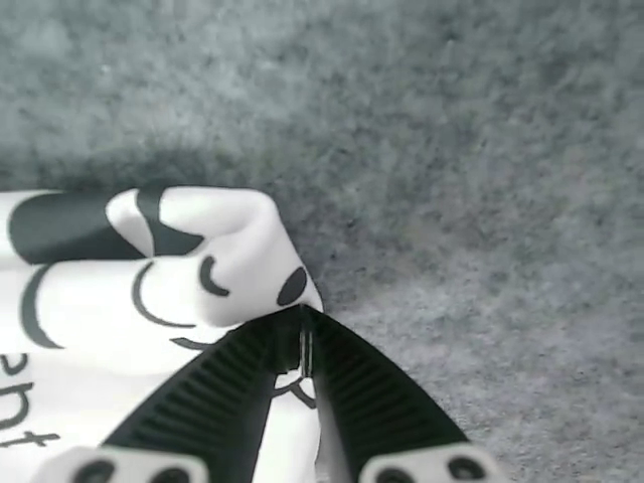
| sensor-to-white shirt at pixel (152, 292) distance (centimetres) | 9.7 |
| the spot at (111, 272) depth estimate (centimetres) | 9.9 |
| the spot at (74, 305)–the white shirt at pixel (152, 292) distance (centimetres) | 1.6 |
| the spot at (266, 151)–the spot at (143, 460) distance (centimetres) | 6.2 |
